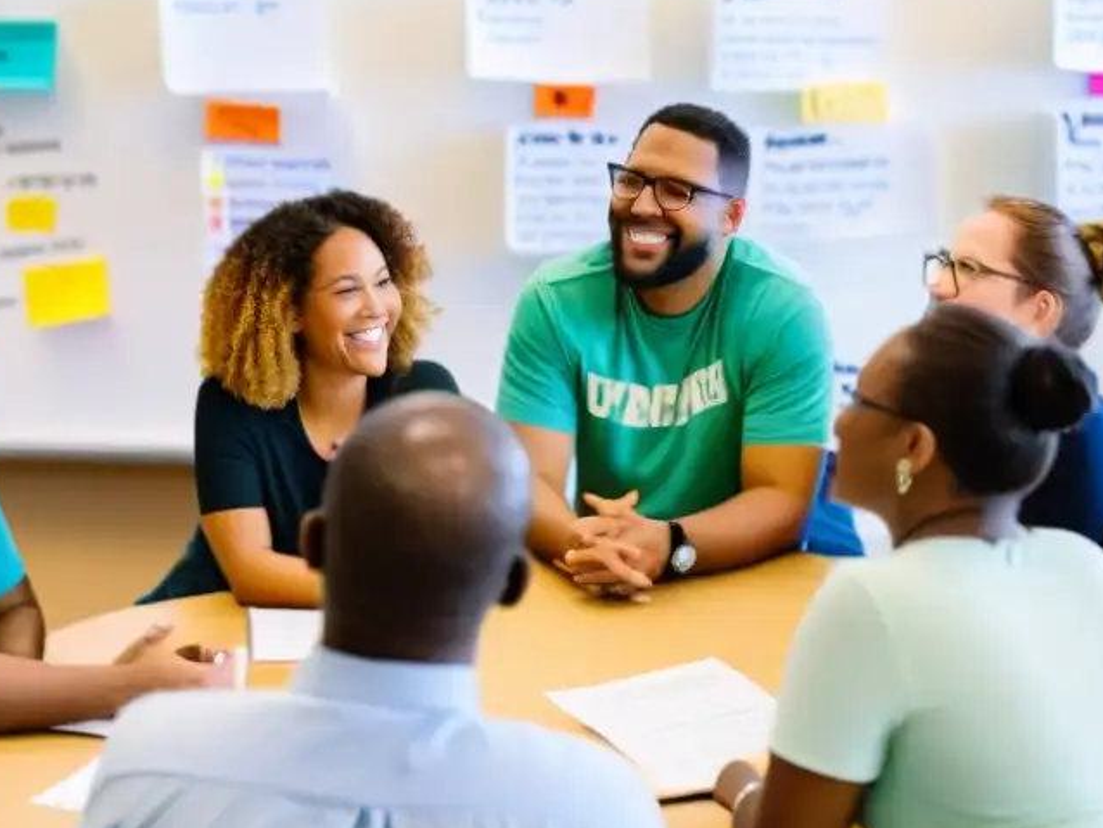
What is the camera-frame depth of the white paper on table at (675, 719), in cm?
193.7
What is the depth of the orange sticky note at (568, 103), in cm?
338.9
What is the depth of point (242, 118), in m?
3.447
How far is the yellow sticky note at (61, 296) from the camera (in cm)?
356.6
